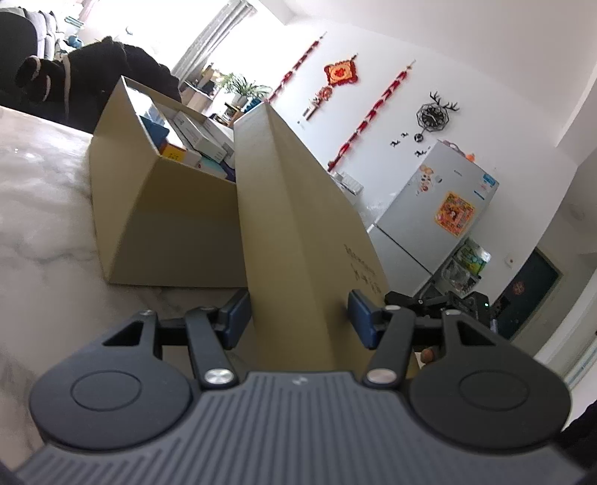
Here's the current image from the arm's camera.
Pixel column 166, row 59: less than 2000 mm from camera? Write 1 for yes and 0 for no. 0
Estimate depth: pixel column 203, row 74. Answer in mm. 4165 mm.
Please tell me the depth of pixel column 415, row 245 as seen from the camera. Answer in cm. 160.9 cm.
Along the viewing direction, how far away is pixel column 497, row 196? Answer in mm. 1757 mm.
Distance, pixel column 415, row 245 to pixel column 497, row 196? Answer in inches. 35.8 in.
